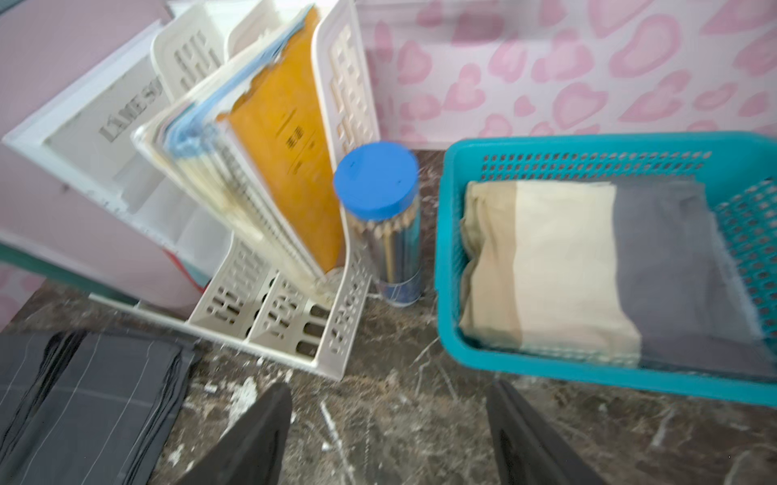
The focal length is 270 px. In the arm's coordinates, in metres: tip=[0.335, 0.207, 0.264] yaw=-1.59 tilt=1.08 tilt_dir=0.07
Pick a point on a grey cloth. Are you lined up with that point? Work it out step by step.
Grey cloth: at (678, 294)
Going straight down, the gripper lands at: (423, 432)
Error right in the image: about 0.277 m
Error up in the image: about 0.113 m
Image right, in the arm's axes = (cos(yaw), sin(yaw)) = (cos(-1.59), sin(-1.59)) = (-0.019, -1.000)
Image up, in the arm's axes = (-sin(yaw), cos(yaw)) = (1.000, -0.019)
Move = error right * image right + error up * image up = 0.277 * (-0.019, -1.000) + 0.113 * (1.000, -0.019) = (0.108, -0.279) m
New position = tip + move = (0.335, 0.207) + (0.108, -0.279) = (0.443, -0.072) m
Length of the move = sqrt(0.108^2 + (-0.279)^2) = 0.299 m
Lined up (within 0.02 m)? 0.299 >= 0.02, so no
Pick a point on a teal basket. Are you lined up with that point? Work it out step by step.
Teal basket: at (484, 162)
Going straight down, the gripper lands at: (423, 432)
Error right in the image: about 0.107 m
Error up in the image: about 0.282 m
Image right, in the arm's axes = (cos(yaw), sin(yaw)) = (cos(-1.59), sin(-1.59)) = (-0.019, -1.000)
Image up, in the arm's axes = (-sin(yaw), cos(yaw)) = (1.000, -0.019)
Move = error right * image right + error up * image up = 0.107 * (-0.019, -1.000) + 0.282 * (1.000, -0.019) = (0.280, -0.112) m
New position = tip + move = (0.335, 0.207) + (0.280, -0.112) = (0.615, 0.095) m
Length of the move = sqrt(0.280^2 + (-0.112)^2) = 0.302 m
Lined up (within 0.02 m)? 0.302 >= 0.02, so no
